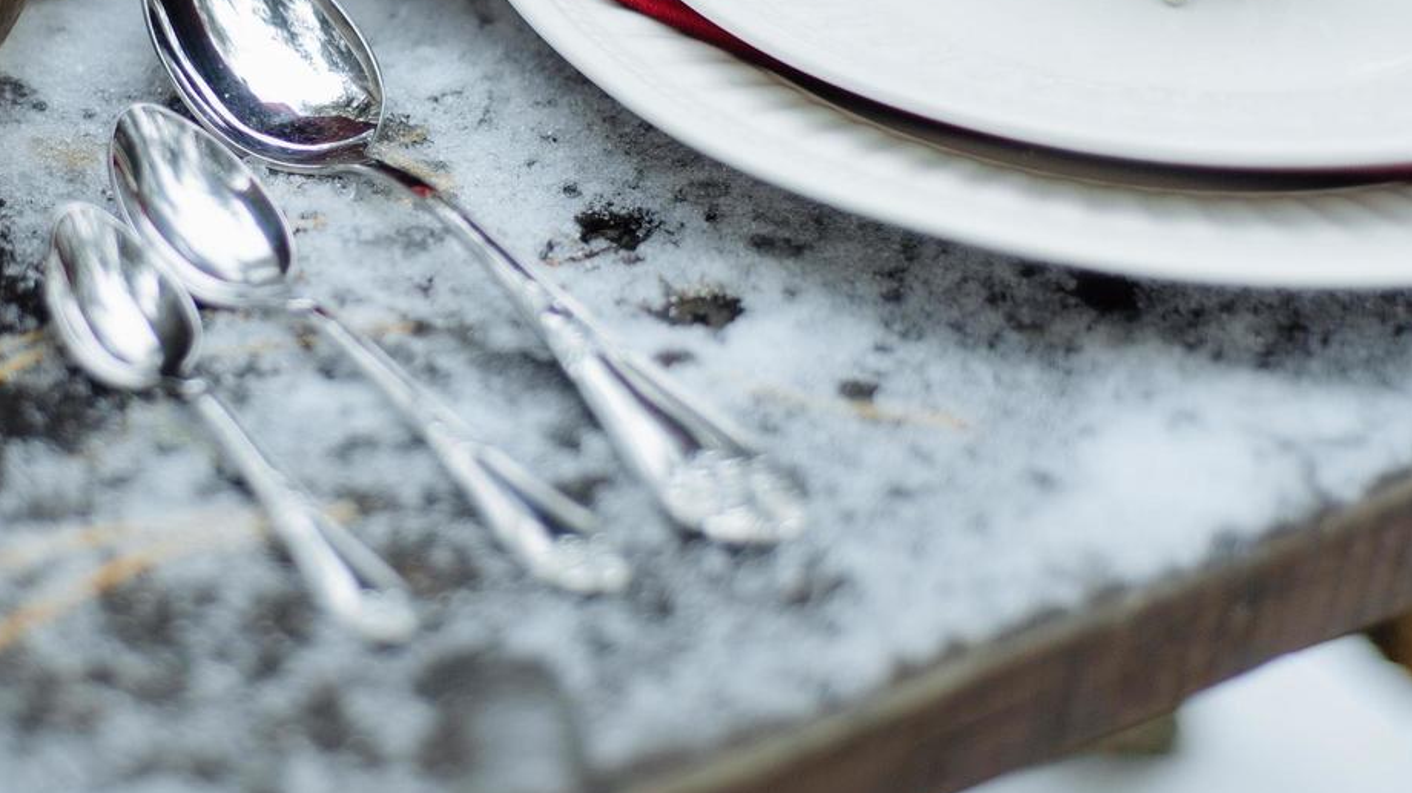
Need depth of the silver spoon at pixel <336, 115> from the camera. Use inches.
27.2

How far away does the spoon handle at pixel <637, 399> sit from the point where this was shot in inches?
23.8

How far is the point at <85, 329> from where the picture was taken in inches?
24.8

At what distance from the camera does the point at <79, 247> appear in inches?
25.4

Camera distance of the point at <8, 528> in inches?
23.2

